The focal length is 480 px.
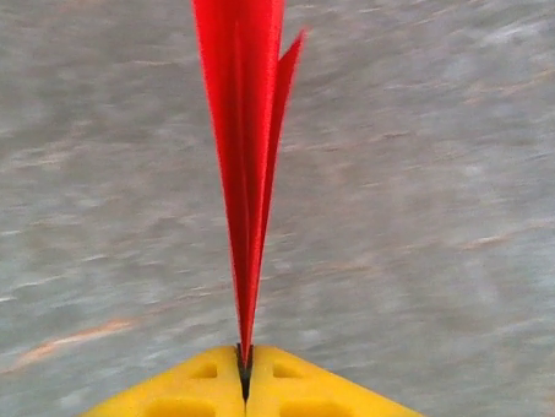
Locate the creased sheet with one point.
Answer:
(239, 49)

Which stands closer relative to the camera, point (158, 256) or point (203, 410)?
point (203, 410)

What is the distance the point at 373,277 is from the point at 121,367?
119 mm

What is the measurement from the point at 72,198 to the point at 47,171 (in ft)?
0.063

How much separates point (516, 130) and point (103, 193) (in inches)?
7.61

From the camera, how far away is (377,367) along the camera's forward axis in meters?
0.211

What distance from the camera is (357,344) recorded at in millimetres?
212

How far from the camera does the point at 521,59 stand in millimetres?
226

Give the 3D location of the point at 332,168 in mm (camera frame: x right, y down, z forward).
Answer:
(25, -18, 222)

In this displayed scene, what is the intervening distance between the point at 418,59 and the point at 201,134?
108 millimetres

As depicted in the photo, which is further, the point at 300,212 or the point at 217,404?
the point at 300,212

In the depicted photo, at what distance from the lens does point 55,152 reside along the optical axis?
225 mm

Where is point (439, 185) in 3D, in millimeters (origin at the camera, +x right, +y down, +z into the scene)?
(73, -10, 220)

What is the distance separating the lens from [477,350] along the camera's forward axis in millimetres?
211

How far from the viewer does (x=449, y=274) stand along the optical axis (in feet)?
0.706

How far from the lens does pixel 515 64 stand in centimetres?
22.6

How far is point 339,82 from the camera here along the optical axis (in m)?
0.227

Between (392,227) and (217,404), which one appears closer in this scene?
(217,404)
